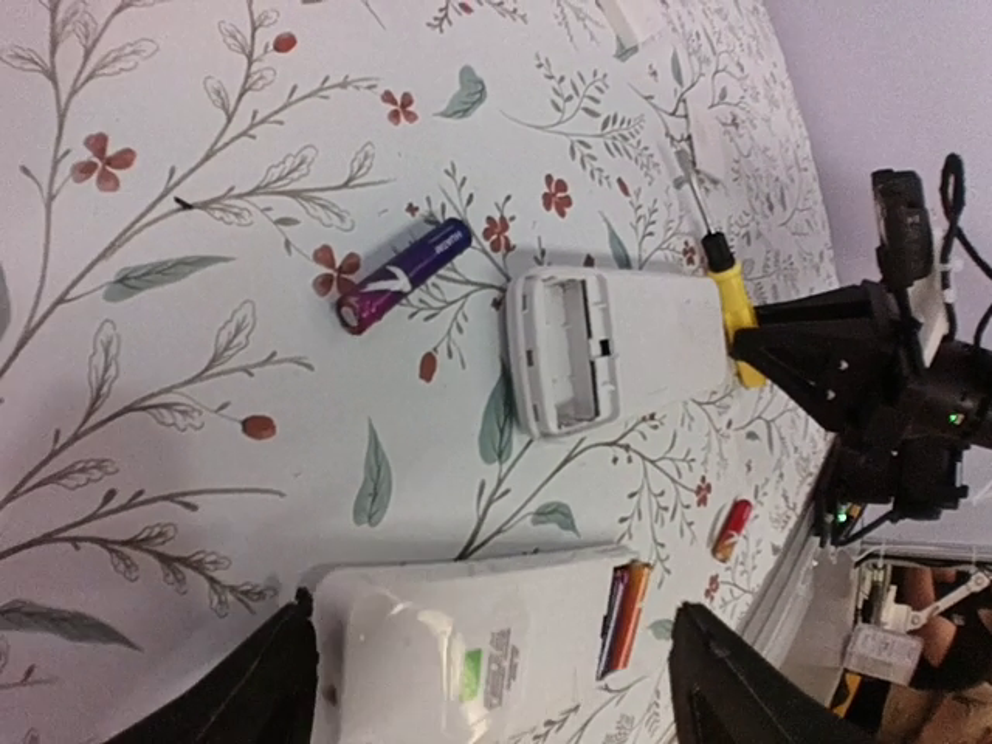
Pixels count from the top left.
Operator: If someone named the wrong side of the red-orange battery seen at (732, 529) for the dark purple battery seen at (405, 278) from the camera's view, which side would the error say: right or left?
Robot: right
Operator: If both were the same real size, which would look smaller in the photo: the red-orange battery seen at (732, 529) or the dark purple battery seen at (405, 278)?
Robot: the red-orange battery
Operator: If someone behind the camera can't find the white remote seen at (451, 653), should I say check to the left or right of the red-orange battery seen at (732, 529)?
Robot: left
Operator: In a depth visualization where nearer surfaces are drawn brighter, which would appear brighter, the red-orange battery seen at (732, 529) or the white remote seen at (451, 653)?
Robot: the white remote
